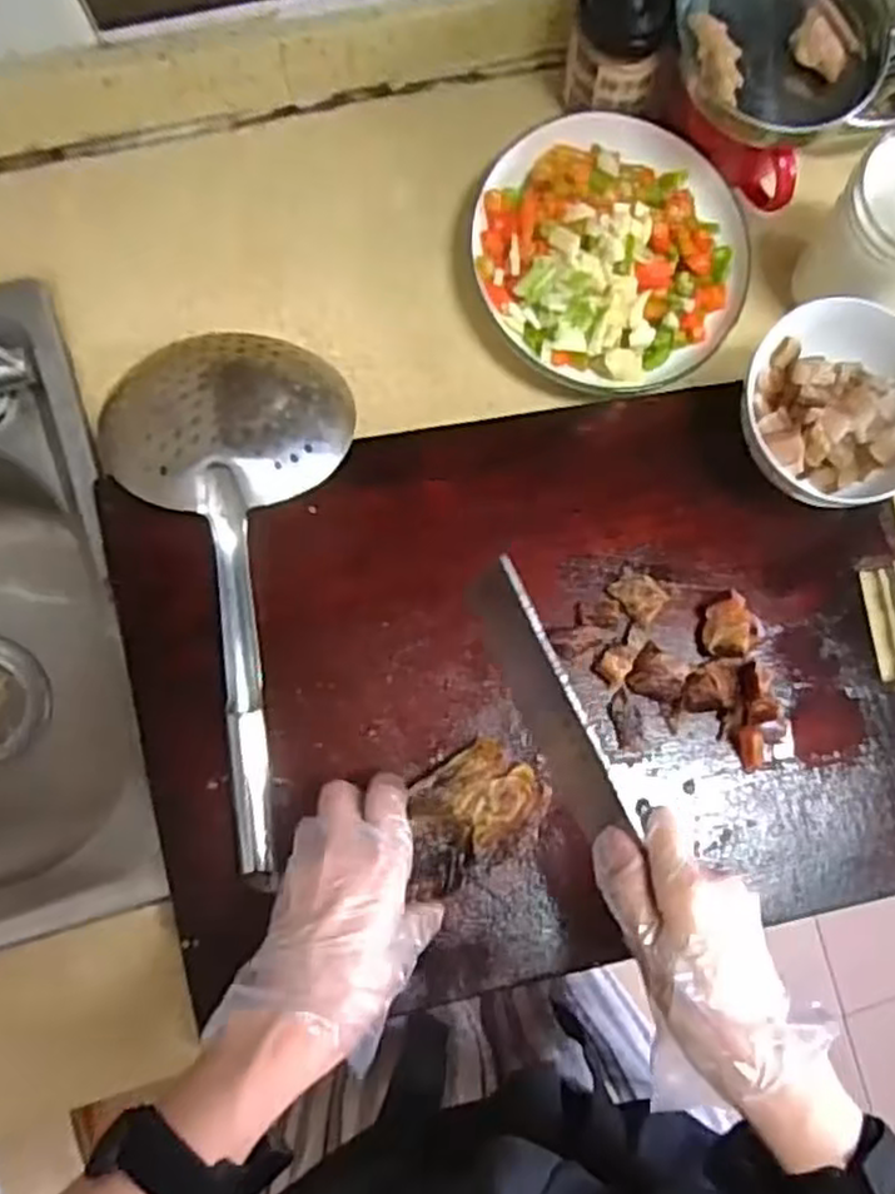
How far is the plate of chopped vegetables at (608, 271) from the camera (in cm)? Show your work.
Edges: (605, 112), (605, 396)
True span ≈ 18.4 cm
Apparent span = 396 - 112 = 284 px
Focal length ≈ 880 px
Depth = focal length * true span / apparent span = 880 * 18.4 / 284 = 57.0 cm
